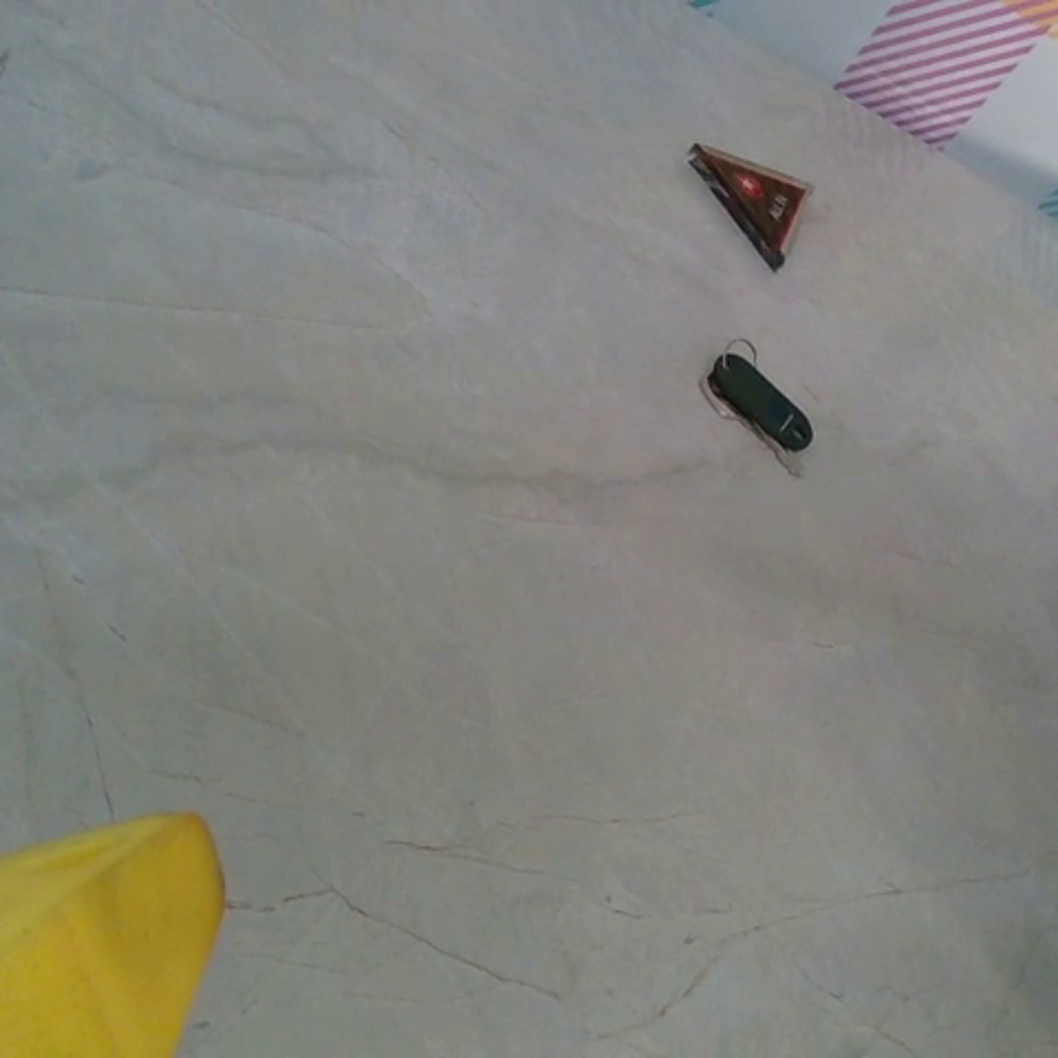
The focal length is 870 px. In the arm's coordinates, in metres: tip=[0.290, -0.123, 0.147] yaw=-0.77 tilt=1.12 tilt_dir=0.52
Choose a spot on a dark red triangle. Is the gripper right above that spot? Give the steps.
Dark red triangle: pixel (759, 197)
Where the gripper would land: (357, 987)
Gap right in the picture ~ 0.119 m
Gap up in the picture ~ 0.328 m
Picture right, in the arm's axes = (cos(yaw), sin(yaw)) = (cos(-0.77), sin(-0.77)) = (0.718, -0.696)
Picture up, in the arm's axes = (-sin(yaw), cos(yaw)) = (0.696, 0.718)
Move = gap right * picture right + gap up * picture up = 0.119 * (0.718, -0.696) + 0.328 * (0.696, 0.718) = (0.314, 0.153) m
Target = tip + move = (0.290, -0.123) + (0.314, 0.153) = (0.604, 0.030) m
Length of the move = sqrt(0.314**2 + 0.153**2) = 0.349 m
Lined up (within 0.02 m)? 0.349 >= 0.02, so no
